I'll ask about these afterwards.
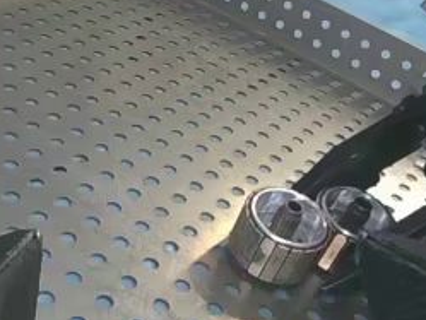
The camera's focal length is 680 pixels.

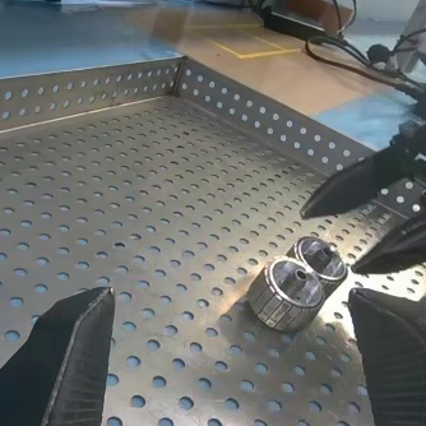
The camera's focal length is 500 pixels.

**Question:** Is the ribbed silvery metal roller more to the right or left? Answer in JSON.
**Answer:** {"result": "right"}

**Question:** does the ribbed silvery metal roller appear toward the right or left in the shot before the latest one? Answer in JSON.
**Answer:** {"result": "right"}

